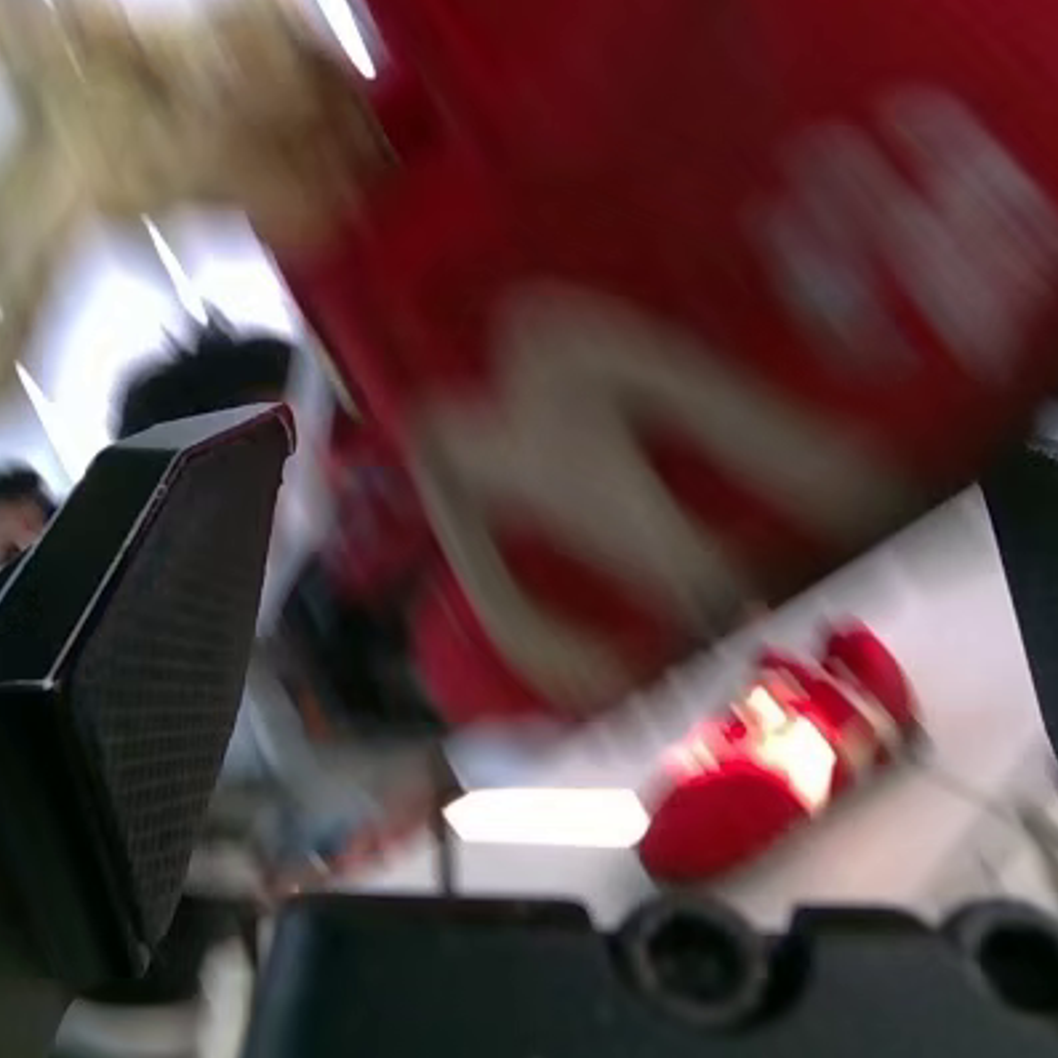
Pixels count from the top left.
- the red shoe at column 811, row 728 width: 6.5 centimeters
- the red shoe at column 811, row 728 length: 16.1 centimeters
